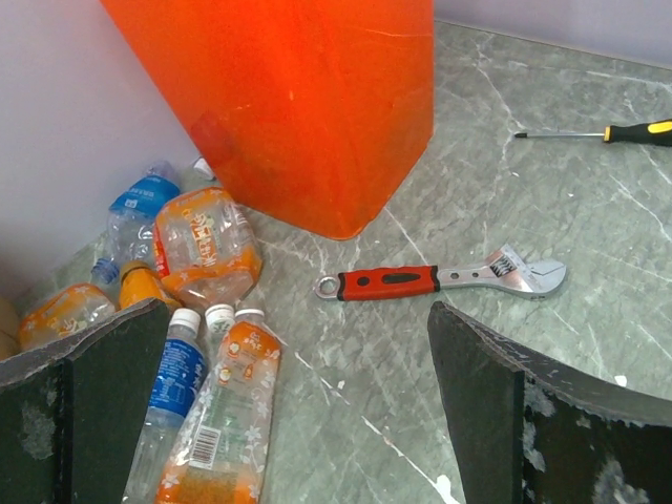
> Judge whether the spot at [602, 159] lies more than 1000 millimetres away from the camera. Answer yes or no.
No.
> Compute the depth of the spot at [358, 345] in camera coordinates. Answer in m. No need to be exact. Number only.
0.47
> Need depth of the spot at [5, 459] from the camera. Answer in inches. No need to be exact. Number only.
3
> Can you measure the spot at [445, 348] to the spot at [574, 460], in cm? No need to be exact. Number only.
6
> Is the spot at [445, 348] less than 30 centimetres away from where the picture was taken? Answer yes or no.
Yes.
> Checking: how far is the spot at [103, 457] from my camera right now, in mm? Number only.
102
